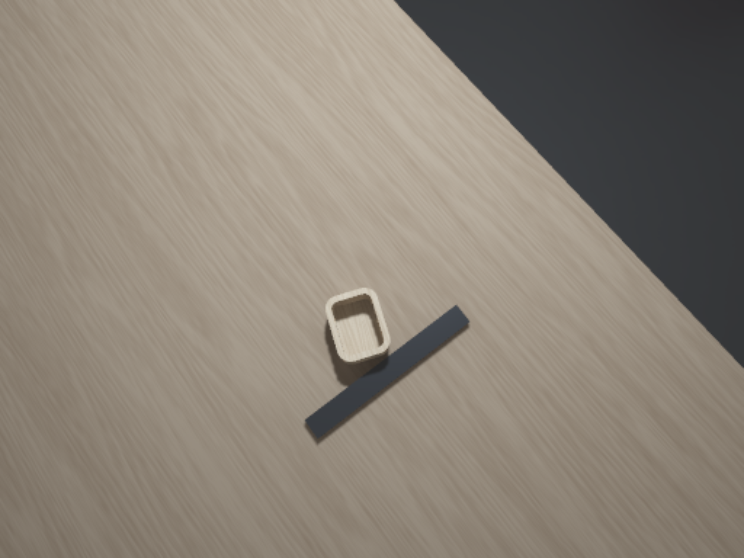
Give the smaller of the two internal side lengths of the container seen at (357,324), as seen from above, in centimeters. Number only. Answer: 5.3
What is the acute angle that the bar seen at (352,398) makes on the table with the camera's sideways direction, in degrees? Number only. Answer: 37
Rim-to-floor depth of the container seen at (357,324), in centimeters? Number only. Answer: 3.3
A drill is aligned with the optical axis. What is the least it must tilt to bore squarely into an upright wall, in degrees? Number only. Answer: 76
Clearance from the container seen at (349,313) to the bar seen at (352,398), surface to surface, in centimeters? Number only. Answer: 0.6
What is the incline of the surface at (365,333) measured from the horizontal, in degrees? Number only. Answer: 0
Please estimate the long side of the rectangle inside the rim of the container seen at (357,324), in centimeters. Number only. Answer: 7.1
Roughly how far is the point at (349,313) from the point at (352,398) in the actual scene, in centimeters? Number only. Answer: 11.2
